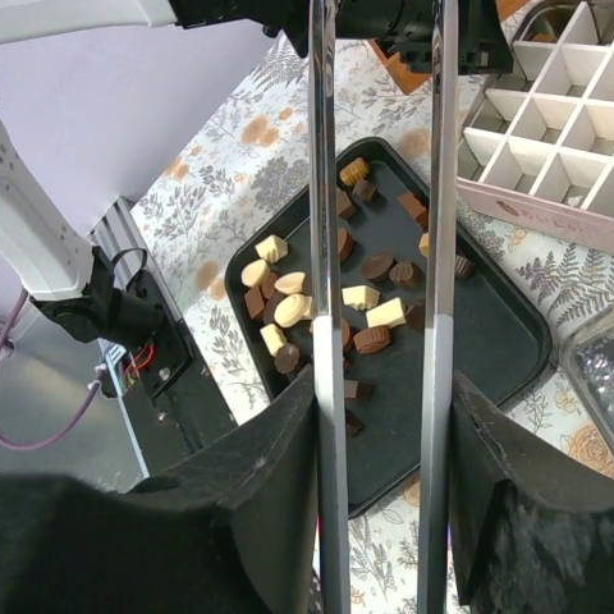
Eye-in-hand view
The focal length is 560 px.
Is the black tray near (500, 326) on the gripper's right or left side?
right
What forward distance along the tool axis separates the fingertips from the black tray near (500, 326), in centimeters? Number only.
20.4
